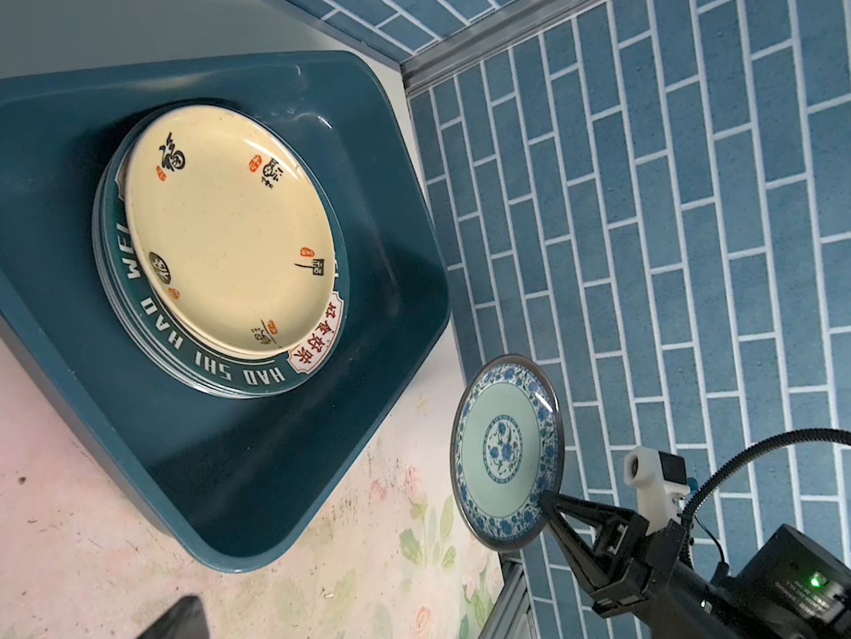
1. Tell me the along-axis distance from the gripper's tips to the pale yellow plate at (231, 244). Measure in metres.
Around 0.243 metres.
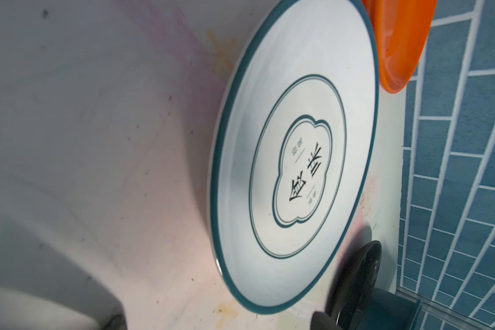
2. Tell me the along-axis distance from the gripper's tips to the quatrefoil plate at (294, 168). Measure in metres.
Around 0.078 metres.
